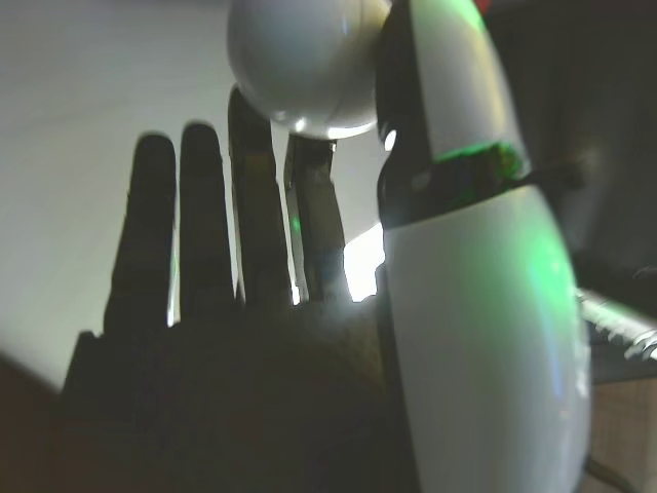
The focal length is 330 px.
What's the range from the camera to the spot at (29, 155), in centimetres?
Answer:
The spot at (29, 155) lies at roughly 19.5 centimetres from the camera.
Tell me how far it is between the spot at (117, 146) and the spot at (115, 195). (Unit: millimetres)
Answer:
Straight-line distance, the spot at (117, 146) to the spot at (115, 195): 37 millimetres.
